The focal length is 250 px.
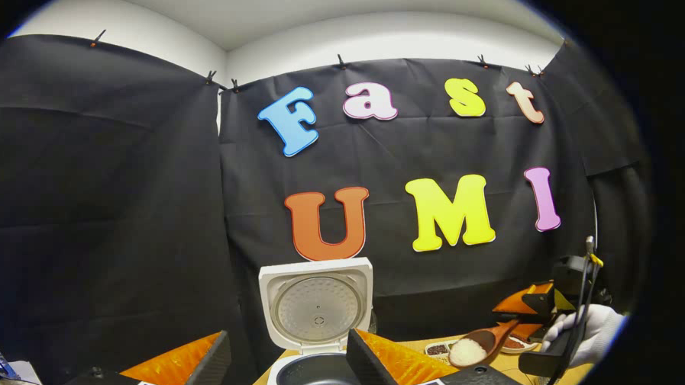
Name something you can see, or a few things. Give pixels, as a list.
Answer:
- wooden spoon [485,340]

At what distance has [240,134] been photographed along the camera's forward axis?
0.965m

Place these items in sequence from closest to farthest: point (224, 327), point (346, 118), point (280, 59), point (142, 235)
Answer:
1. point (142, 235)
2. point (224, 327)
3. point (346, 118)
4. point (280, 59)

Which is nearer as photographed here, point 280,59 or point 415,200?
point 415,200

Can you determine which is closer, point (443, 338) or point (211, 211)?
point (443, 338)

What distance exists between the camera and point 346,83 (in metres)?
0.974

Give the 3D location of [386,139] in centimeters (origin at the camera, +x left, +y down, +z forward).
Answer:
(-17.3, -23.0, 90.7)

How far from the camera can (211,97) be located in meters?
0.911

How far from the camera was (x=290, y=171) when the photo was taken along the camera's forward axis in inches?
36.25

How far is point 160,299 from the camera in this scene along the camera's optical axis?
506 millimetres

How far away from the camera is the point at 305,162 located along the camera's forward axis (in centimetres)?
92.5

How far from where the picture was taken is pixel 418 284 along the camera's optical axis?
0.772m

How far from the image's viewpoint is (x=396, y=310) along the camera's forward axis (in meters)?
0.756

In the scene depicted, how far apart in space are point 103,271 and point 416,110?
4.008 ft

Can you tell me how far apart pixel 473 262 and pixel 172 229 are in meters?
1.050

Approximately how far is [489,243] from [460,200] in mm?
219

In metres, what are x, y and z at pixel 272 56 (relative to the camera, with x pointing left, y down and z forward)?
(0.400, -1.062, 1.352)

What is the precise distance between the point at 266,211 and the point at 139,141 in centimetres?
54.9
